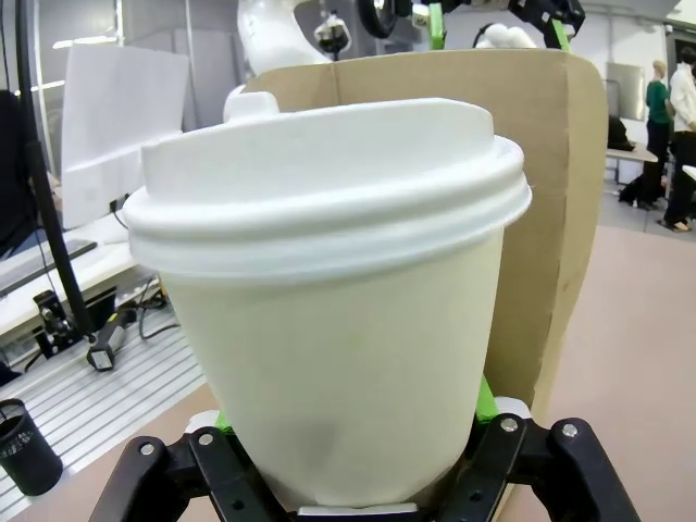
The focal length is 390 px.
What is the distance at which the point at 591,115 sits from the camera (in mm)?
106

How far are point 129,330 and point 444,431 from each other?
0.762 meters

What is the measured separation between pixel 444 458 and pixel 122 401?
0.568 m

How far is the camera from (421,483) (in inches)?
3.53

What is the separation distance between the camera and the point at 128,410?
48.5cm

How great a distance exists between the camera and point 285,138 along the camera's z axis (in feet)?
0.170

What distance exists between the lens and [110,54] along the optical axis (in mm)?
621

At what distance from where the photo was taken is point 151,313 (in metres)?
0.752

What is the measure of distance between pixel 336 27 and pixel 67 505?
7.491 ft

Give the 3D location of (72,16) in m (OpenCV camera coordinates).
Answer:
(-2.248, -2.071, 2.158)

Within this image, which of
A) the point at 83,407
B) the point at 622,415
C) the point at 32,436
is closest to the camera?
the point at 622,415

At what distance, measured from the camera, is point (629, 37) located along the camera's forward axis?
12.816ft

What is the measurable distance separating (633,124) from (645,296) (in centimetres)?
535.9

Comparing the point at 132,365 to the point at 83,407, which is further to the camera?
the point at 132,365

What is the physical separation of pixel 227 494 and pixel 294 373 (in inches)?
1.61

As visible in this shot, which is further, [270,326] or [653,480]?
[653,480]

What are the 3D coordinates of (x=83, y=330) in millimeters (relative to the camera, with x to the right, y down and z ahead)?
(-374, 83, 469)

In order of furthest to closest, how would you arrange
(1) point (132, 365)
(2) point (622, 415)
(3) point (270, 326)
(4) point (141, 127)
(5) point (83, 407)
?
1. (4) point (141, 127)
2. (1) point (132, 365)
3. (5) point (83, 407)
4. (2) point (622, 415)
5. (3) point (270, 326)

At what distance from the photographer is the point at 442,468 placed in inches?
3.59

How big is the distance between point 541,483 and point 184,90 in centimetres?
128.5

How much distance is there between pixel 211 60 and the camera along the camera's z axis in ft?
10.982

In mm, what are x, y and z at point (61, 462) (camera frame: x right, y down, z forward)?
(-377, 252, 378)

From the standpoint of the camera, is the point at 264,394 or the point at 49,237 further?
the point at 49,237
